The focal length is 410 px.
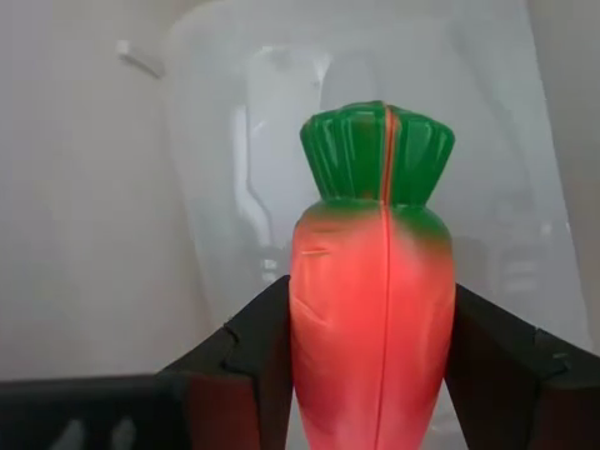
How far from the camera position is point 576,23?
3.89 inches

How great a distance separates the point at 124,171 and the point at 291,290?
6.5 centimetres

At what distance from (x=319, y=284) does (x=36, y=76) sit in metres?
0.079

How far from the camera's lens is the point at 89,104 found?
0.363ft

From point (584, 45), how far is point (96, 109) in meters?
0.130

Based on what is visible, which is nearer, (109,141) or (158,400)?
(158,400)

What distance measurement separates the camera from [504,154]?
0.405 feet

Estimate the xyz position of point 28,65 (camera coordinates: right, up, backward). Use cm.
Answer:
(-6.0, 3.5, -9.5)

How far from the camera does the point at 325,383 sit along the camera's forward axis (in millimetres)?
80

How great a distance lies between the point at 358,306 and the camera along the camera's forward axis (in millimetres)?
78

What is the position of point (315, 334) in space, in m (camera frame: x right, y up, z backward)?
(0.003, -0.022, -0.080)

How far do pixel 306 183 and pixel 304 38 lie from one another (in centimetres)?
4.8

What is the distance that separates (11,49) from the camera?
92 millimetres

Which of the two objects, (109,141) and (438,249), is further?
(109,141)

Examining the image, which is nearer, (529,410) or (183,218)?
(529,410)

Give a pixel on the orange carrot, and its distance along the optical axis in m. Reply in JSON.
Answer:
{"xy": [373, 311], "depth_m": 0.077}

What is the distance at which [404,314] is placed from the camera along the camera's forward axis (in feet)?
0.253

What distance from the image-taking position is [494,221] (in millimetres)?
125
